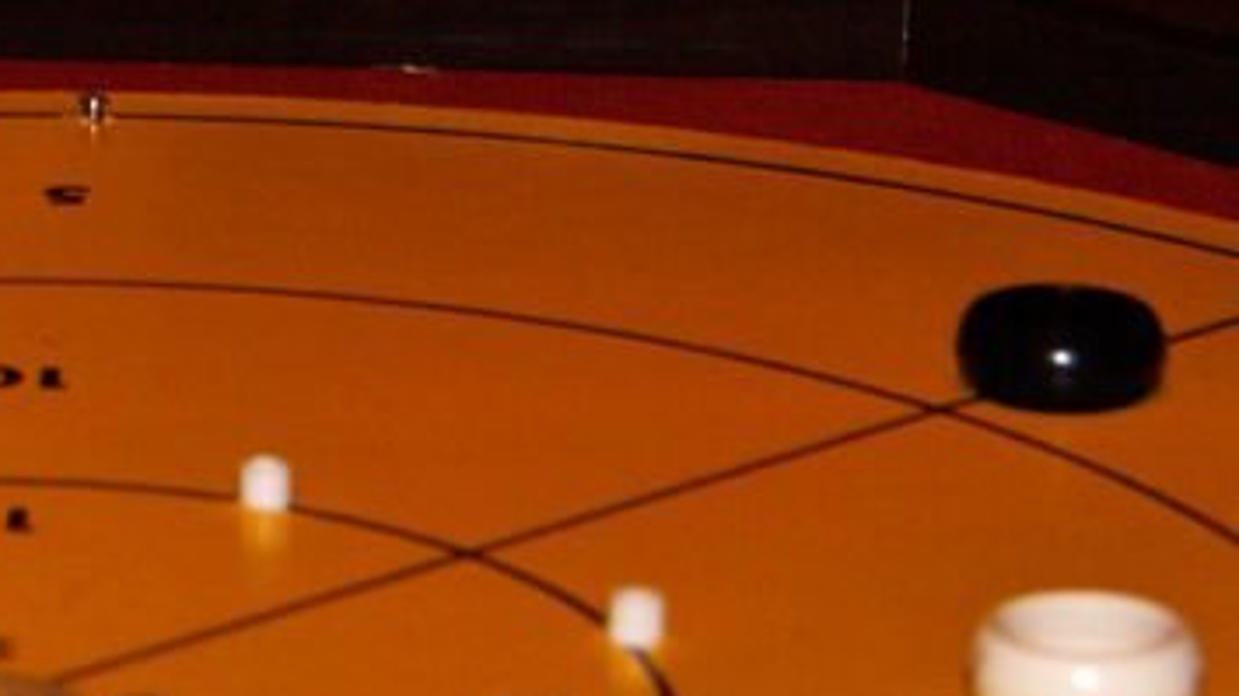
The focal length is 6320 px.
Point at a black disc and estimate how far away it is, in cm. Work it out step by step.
Pixel: (1062, 348)
Edge pixels: (960, 344), (1163, 354)
Span in the image = √((1163 - 960)² + (354 - 344)²) = 203 px
Actual span ≈ 3.1 cm
Depth = focal length × actual span / span in the image = 6320 × 3.1 / 203 = 96.5 cm
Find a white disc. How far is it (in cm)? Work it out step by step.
Pixel: (1086, 666)
Edge pixels: (974, 662), (1198, 673)
Span in the image = √((1198 - 974)² + (673 - 662)²) = 224 px
Actual span ≈ 3.0 cm
Depth = focal length × actual span / span in the image = 6320 × 3.0 / 224 = 84.6 cm
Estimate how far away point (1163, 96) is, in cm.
113.1
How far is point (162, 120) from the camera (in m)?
1.14
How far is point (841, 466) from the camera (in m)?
0.95
